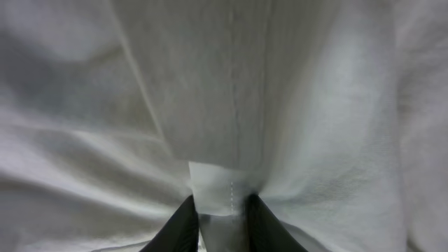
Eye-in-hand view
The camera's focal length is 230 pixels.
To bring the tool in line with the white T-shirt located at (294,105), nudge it right.
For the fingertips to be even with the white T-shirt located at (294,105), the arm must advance 1.6 centimeters.
